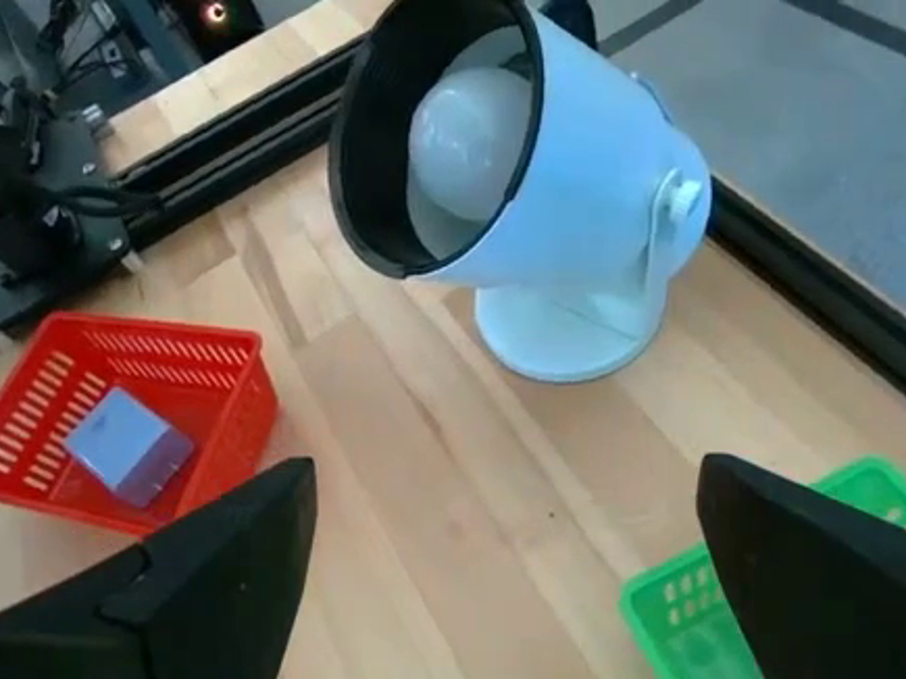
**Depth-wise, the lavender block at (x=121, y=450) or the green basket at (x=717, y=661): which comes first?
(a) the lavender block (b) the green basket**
(b) the green basket

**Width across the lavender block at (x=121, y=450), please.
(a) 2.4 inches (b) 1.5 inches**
(a) 2.4 inches

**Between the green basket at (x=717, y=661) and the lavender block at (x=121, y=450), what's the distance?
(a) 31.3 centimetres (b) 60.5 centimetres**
(a) 31.3 centimetres

